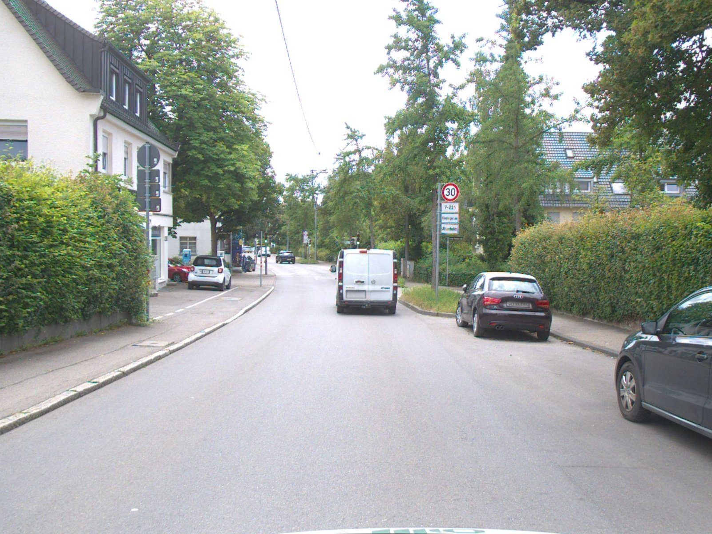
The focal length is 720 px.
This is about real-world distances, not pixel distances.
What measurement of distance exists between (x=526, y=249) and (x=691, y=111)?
51.6 ft

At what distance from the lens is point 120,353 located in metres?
12.2

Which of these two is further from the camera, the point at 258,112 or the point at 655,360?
the point at 258,112

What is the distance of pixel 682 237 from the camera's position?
13581 mm

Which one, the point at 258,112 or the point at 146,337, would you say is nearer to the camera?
the point at 146,337

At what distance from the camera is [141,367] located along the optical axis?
11.0m

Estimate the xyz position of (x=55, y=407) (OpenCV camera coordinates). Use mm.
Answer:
(-3229, 1440, 7913)

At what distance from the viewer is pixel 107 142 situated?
2586 cm

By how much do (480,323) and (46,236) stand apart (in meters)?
8.81

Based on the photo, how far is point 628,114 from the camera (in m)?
9.20

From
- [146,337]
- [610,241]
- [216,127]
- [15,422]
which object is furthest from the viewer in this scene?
[216,127]

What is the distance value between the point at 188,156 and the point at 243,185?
13.2 ft

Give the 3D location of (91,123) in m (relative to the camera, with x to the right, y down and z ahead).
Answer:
(-8.48, -4.37, 23.48)

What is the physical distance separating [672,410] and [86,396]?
6.63 meters

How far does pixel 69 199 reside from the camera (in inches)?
524

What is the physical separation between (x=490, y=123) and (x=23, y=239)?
1024 inches

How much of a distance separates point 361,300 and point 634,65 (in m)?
14.0

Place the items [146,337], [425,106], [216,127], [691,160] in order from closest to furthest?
[691,160] < [146,337] < [425,106] < [216,127]

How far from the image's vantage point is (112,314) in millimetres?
15528

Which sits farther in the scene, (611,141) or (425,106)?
(425,106)

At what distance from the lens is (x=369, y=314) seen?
21678mm

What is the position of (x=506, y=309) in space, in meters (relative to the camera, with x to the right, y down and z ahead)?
(3.26, 0.87, 15.46)

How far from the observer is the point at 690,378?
6030mm
